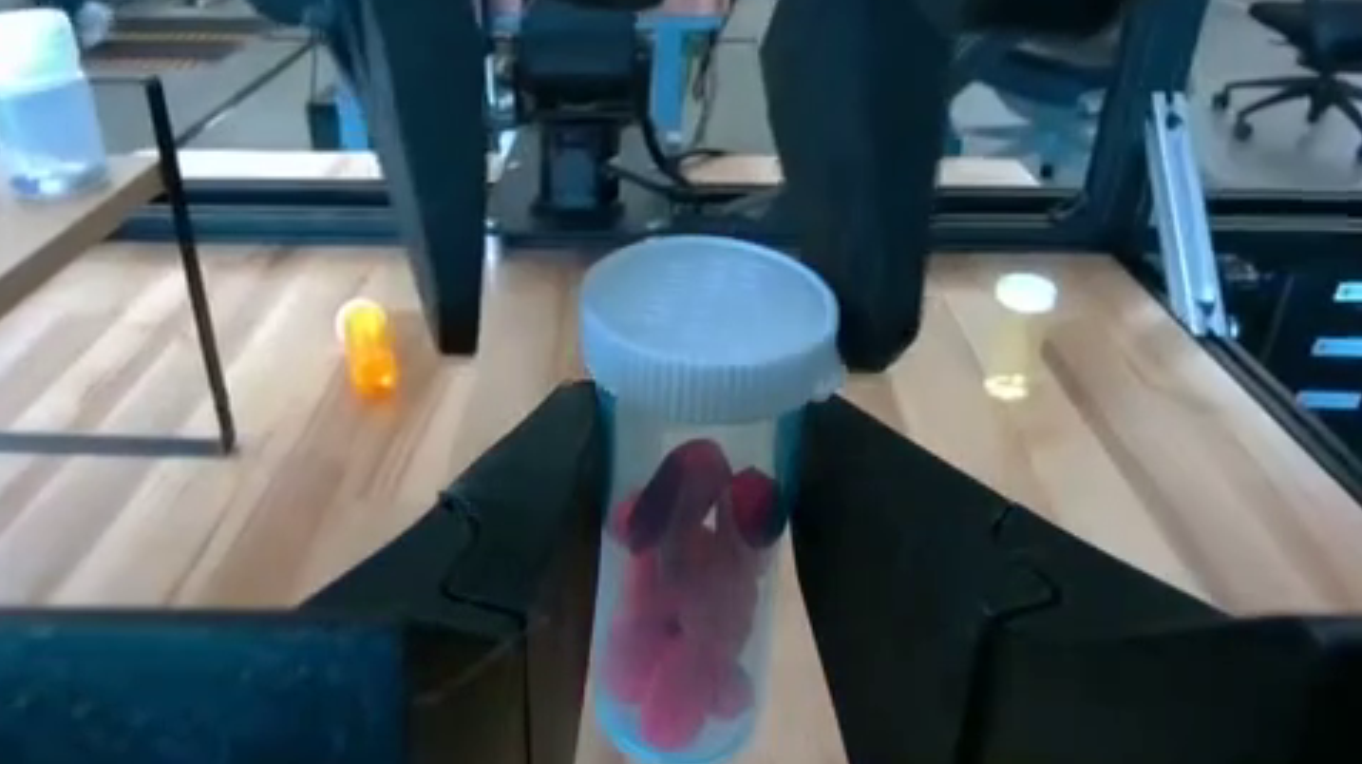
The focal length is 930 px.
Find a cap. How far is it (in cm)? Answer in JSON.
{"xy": [710, 315], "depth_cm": 9.7}
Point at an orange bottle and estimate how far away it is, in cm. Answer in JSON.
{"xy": [363, 320], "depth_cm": 50.7}
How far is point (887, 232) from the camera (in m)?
0.091
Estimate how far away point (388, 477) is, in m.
0.424
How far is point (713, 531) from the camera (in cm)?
9.7
